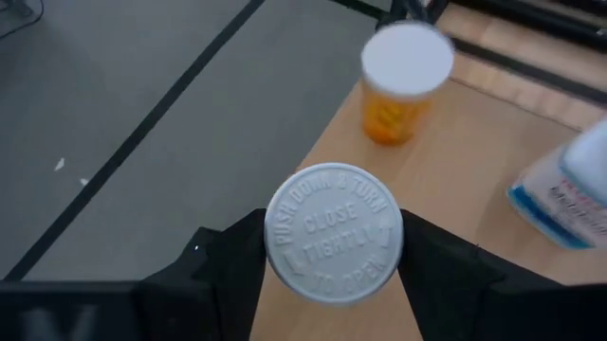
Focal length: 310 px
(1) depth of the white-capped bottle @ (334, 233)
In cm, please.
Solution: Approx. 10 cm.
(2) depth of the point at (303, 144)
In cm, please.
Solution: Approx. 132 cm.
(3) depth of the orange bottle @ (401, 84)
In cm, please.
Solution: Approx. 15 cm.
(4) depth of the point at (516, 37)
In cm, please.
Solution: Approx. 40 cm.
